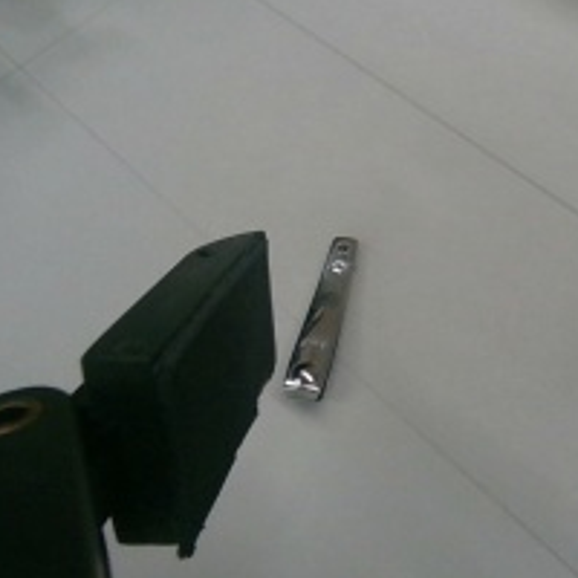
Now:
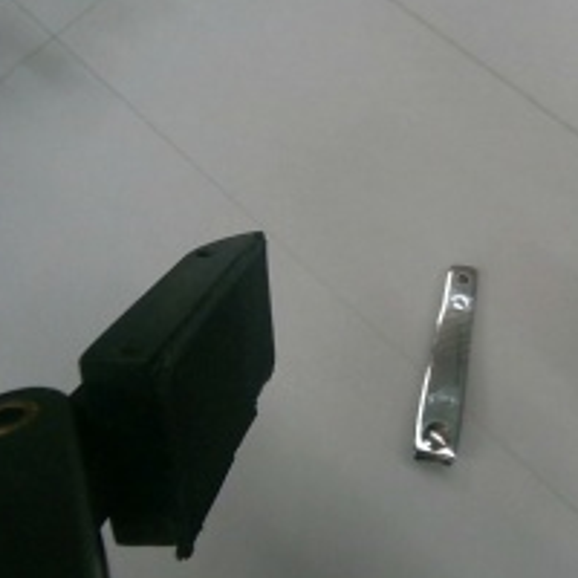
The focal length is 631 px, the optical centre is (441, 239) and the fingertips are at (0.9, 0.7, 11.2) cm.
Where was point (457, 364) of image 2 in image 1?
[333, 318]
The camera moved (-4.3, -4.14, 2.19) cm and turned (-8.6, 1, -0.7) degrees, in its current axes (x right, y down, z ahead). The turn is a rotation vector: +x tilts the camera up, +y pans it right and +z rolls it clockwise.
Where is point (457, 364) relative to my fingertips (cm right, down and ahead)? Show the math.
In image 1: (333, 318)
Lens distortion: small
With the camera's turn undone = (333, 318) rotated by (8.6, -1, 0.7) degrees = (322, 222)
Disparity in y = 222 − 364 = -142 px
Pixels from centre = 222 − 239 = -17 px
Depth = (focal length × move down − pixels from centre × move ahead) / disparity = (631 × (-4.14) − (-17) × 2.19) / (-142) = (-2612.34 − (-37.23)) / (-142) = -2575.11 / (-142) = 18.1 cm
Right of the camera = (x − centre x) × depth / focal length = (457 − 441) × 18.1 / 631 = 0.5 cm
Down from the camera = (y − centre y) × depth / focal length = (364 − 239) × 18.1 / 631 = 3.6 cm
From the fingertips = (right, down, depth) − fingertips = (0.5, 3.6, 18.1) − (0.9, 0.7, 11.2) = (-0.4, 2.9, 6.9) cm
If I closed now, would that point be between the fingertips? no
